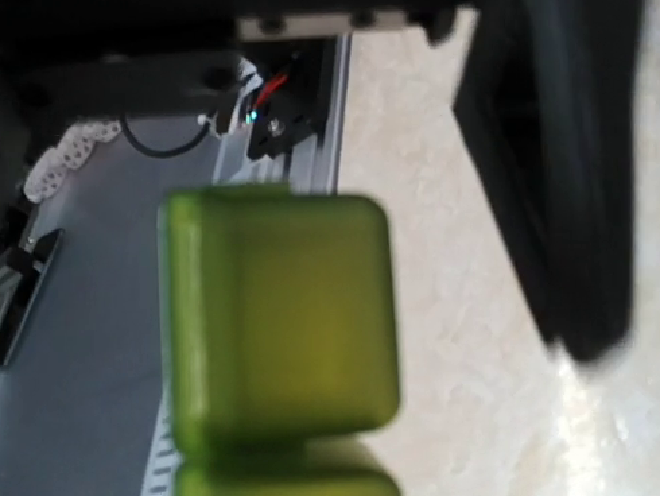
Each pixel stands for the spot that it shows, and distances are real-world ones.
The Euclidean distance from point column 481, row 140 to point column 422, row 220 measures 7.9 inches.
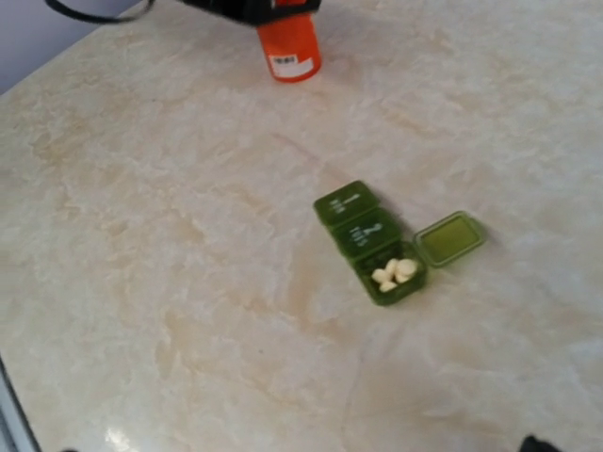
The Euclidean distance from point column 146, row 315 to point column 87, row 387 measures 2.6 inches.
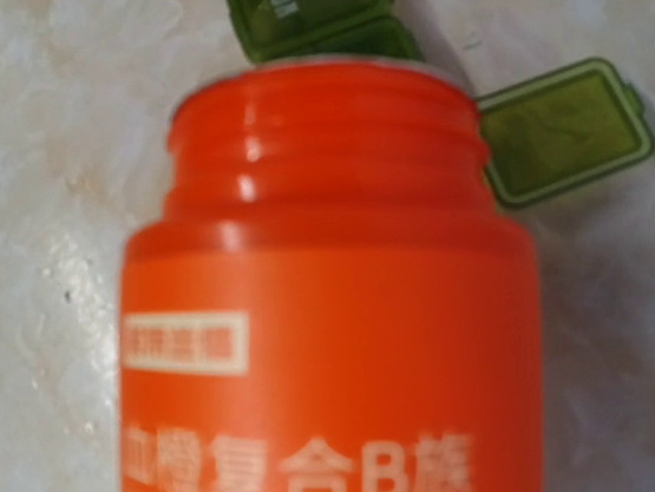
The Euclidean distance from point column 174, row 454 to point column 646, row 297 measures 5.0 inches.
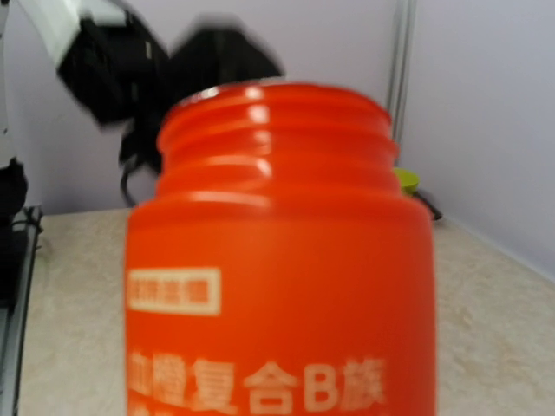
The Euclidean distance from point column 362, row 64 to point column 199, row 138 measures 35.9 inches.
